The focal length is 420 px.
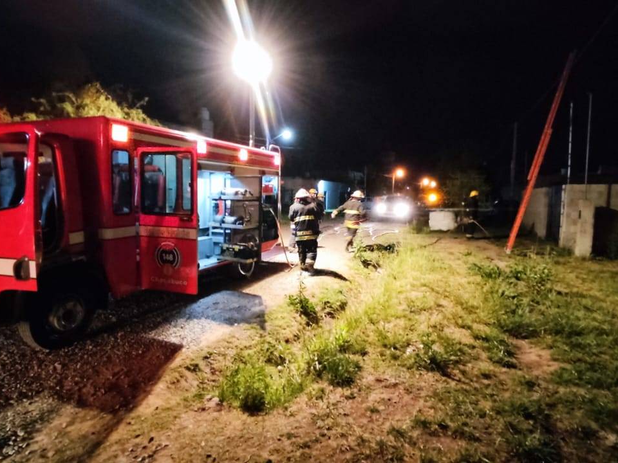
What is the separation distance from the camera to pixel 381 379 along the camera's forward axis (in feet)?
13.7

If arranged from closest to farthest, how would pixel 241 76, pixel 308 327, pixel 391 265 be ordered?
pixel 308 327, pixel 391 265, pixel 241 76

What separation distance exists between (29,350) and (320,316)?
11.7 ft

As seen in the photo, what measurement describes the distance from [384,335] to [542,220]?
1222 centimetres

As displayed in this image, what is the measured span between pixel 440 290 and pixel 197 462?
5.41 metres

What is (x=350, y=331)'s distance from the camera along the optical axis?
5271mm

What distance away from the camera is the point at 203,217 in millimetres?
8803

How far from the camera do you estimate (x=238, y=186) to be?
9318 mm

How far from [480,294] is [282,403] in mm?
4655

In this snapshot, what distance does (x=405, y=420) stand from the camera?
11.2 feet

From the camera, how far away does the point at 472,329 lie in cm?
558

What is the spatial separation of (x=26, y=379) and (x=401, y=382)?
3605 mm

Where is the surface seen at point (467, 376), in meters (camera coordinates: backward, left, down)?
(-4.28, -1.58, 1.45)

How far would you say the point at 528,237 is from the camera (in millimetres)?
15184

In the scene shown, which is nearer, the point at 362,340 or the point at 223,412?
the point at 223,412

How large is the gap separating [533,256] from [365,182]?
34529mm

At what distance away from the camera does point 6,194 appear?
4361 millimetres

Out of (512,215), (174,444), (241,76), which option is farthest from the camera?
(512,215)

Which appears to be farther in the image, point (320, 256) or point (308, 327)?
point (320, 256)

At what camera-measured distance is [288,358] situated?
4570mm

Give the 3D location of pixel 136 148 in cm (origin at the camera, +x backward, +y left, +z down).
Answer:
(-542, 223, -108)

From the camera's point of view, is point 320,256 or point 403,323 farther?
point 320,256

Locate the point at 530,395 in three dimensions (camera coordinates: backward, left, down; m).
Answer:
(-3.88, -2.00, 1.49)
